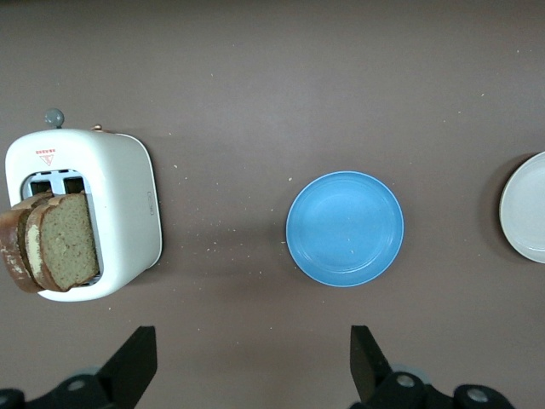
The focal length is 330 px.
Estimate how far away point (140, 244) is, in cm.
48.0
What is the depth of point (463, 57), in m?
0.540
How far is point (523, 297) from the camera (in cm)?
59.7
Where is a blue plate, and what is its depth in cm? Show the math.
Location: (345, 217)
Edge pixels: (286, 229), (403, 229)
Apparent size = 403 - 286 = 117 px
Real size ~ 19.8 cm
Depth = focal length * real size / apparent size = 330 * 19.8 / 117 = 55.8 cm
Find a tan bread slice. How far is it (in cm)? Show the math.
Location: (61, 250)
Edge pixels: (51, 198), (68, 289)
Apparent size = sqrt((68 - 51)**2 + (289 - 198)**2) = 93 px
Real size ~ 10.6 cm
Depth = focal length * real size / apparent size = 330 * 10.6 / 93 = 37.6 cm
